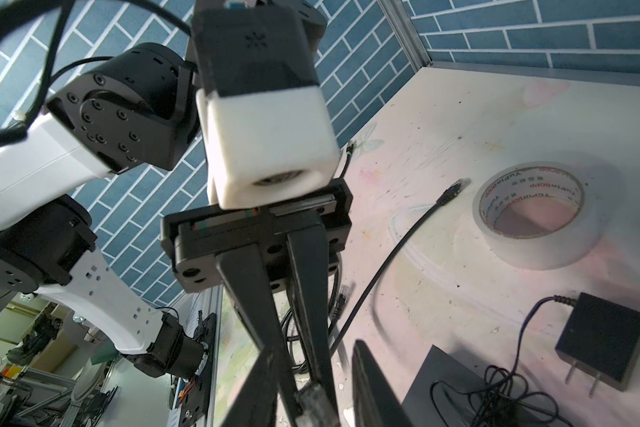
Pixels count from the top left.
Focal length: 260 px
<question>Which way does the power adapter need to move, left or right, to be horizontally centred in the photo?
Options: left | right</question>
<answer>left</answer>
<question>which direction does the tape roll have to move sideways to be centered in the pic?
Options: left | right</question>
<answer>left</answer>
<question>Considering only the image's vertical axis, to reach the tape roll, which way does the power adapter need to move?
Options: down | up</question>
<answer>up</answer>
<question>Will the fingertips stop short of the tape roll if the gripper is pushed forward 8 cm?
Options: Yes | No</question>
<answer>Yes</answer>
